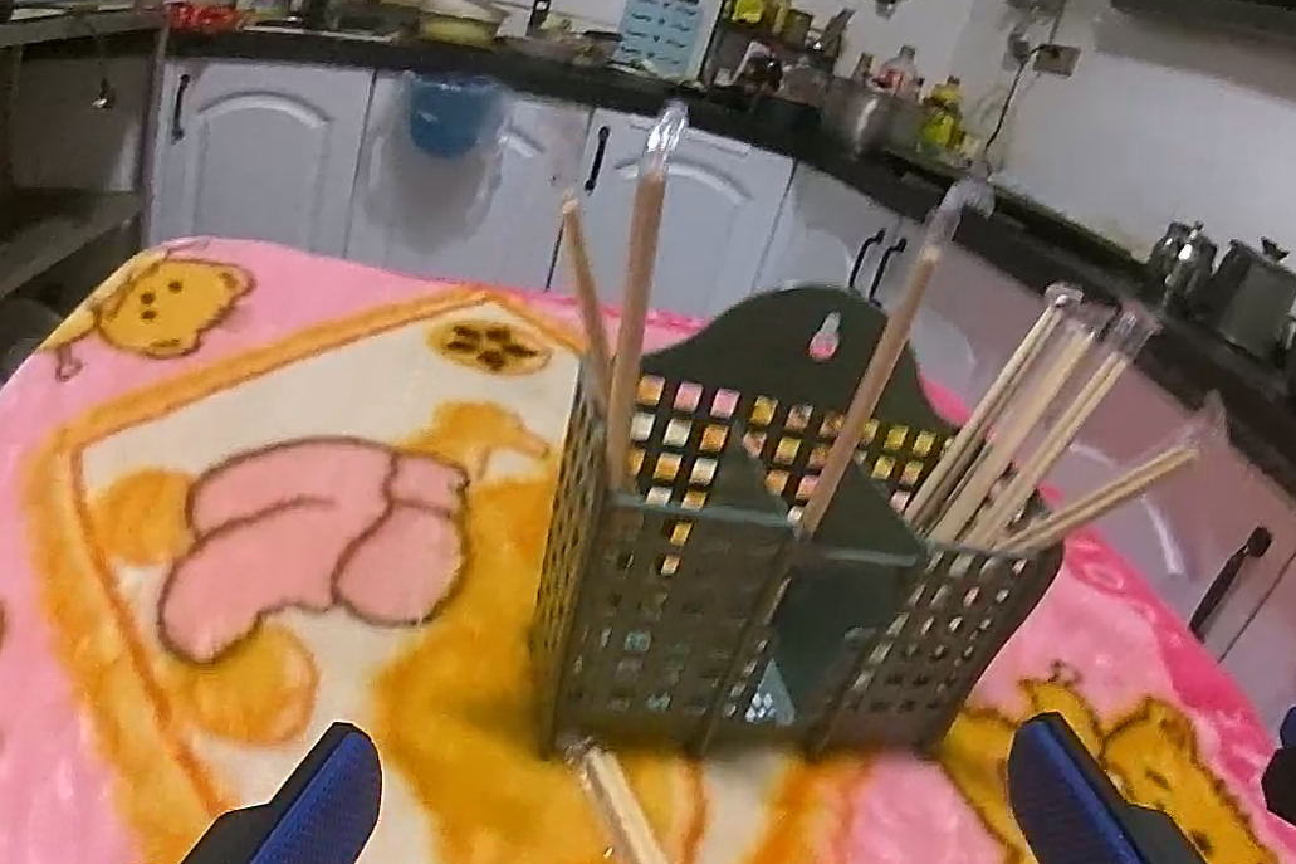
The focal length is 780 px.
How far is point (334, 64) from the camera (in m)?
1.100
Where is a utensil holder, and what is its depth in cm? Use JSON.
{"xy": [694, 623], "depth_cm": 24.5}
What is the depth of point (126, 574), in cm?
25.9
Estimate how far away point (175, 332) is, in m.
0.428
